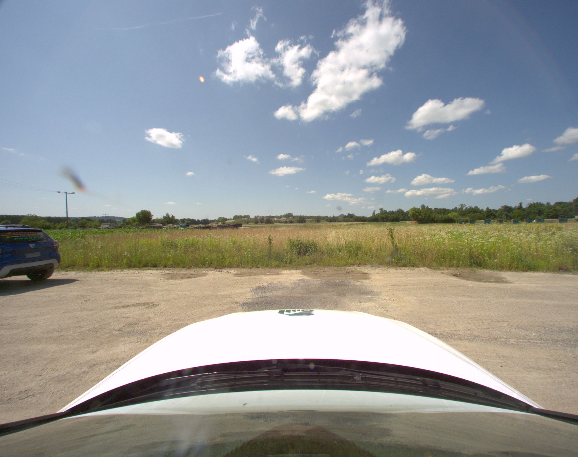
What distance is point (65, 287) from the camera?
5661mm

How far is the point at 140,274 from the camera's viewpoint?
7.36 m

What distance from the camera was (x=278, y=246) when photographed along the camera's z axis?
10290mm

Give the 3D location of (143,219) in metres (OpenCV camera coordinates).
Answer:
(-54.50, -2.79, 79.09)

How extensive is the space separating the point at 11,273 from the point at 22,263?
11.3 inches

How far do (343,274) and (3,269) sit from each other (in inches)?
345

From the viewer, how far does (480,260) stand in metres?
7.35

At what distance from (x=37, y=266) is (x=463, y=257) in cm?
1331

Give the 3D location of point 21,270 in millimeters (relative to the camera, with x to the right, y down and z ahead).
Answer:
(-6958, 1097, 5547)

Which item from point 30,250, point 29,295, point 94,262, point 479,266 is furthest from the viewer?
point 94,262

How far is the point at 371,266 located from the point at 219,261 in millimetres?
5742

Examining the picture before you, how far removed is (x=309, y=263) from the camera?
8247 millimetres

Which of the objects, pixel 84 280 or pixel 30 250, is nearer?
pixel 30 250

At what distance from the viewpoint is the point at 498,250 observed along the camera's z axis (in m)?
7.99

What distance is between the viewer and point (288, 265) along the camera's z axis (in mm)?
8053

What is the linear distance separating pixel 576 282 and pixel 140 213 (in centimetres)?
9763

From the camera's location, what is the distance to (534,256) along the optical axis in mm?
7545

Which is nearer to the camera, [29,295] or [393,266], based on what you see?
[29,295]

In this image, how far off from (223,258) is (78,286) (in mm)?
4137

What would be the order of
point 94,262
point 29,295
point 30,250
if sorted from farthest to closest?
1. point 94,262
2. point 30,250
3. point 29,295

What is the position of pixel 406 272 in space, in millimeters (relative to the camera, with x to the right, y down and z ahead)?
(3560, 1386, 6781)

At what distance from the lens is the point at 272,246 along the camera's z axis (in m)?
8.96

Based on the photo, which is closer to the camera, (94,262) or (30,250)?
(30,250)
